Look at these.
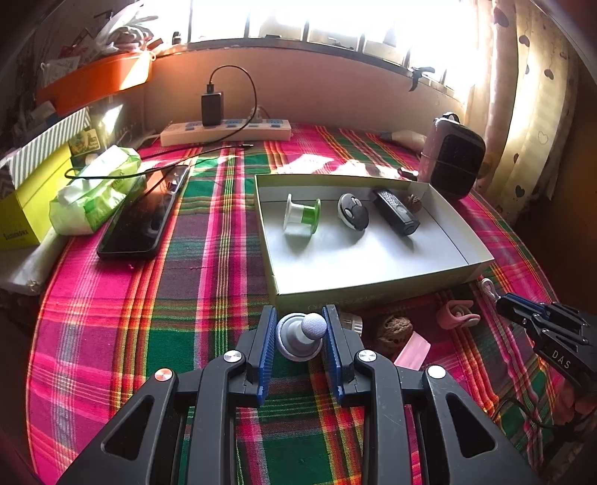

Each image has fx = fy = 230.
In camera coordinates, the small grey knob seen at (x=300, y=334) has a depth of 0.11 m.
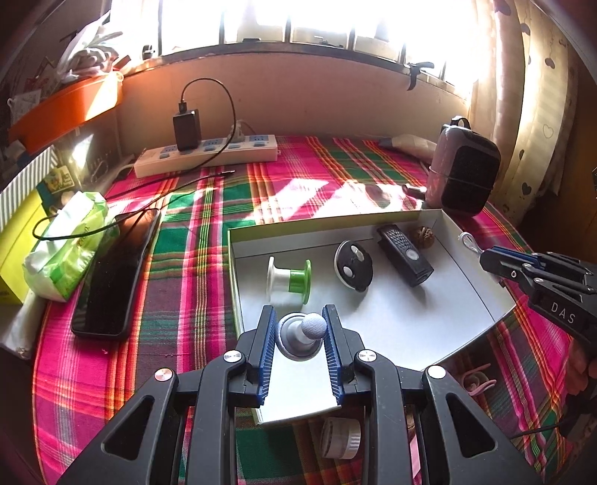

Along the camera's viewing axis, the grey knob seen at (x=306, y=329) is 0.10 m out.
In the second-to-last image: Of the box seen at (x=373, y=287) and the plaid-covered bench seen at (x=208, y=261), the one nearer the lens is the box.
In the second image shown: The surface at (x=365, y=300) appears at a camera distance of 0.18 m.
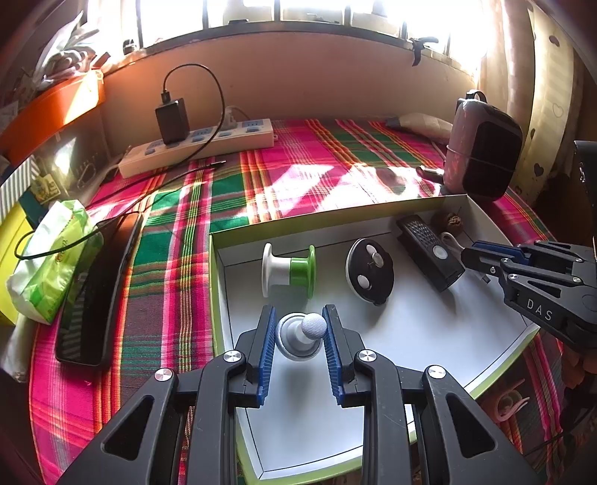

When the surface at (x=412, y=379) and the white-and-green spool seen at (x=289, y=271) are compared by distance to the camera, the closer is the surface at (x=412, y=379).
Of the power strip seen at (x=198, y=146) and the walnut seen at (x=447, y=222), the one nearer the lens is the walnut.
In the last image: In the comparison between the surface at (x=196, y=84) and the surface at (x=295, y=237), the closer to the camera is the surface at (x=295, y=237).
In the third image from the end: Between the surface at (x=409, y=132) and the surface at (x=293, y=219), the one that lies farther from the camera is the surface at (x=409, y=132).
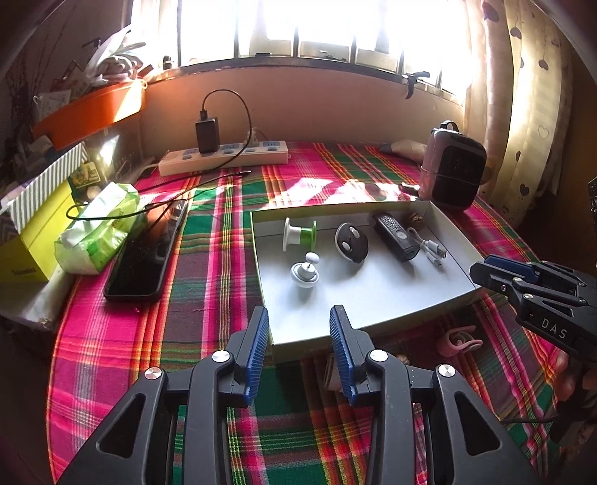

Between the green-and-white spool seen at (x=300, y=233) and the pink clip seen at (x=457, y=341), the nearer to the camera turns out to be the pink clip.
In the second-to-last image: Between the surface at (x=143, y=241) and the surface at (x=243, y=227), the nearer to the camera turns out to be the surface at (x=243, y=227).
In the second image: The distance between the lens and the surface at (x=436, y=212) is 0.24 m.
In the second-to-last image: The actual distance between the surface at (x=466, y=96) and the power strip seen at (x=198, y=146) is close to 0.63 m.
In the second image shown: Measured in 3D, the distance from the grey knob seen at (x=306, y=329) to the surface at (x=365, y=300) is 0.10 m.
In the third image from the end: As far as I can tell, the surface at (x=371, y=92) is 0.42 m from the camera.
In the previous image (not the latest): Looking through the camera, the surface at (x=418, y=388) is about 0.06 m away.
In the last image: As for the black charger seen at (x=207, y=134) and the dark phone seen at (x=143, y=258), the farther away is the black charger.
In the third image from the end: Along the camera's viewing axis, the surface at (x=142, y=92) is 0.32 m out.
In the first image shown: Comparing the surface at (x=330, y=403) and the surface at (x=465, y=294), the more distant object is the surface at (x=465, y=294).
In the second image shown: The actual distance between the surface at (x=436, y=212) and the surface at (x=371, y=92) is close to 0.37 m.
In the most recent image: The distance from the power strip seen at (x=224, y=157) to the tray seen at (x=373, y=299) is 0.35 m.
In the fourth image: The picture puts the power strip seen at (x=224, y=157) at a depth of 0.38 m.
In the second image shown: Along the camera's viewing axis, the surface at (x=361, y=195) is 0.30 m out.
